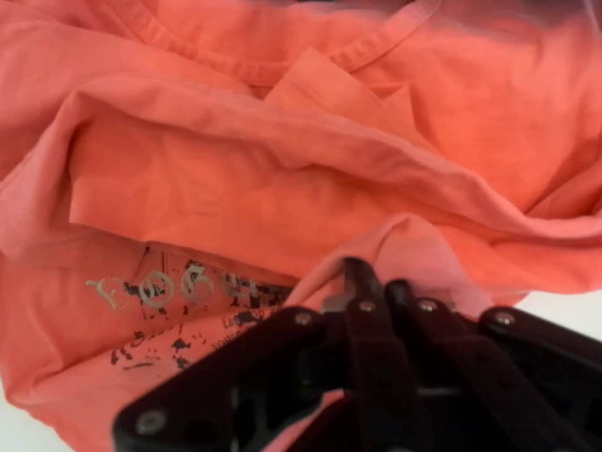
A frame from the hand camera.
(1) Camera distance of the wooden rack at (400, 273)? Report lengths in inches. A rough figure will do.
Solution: Not in view.
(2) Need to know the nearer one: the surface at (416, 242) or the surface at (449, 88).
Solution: surface at (416, 242)
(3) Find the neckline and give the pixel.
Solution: (256, 72)
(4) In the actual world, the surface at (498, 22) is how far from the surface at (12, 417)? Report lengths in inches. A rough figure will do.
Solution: 17
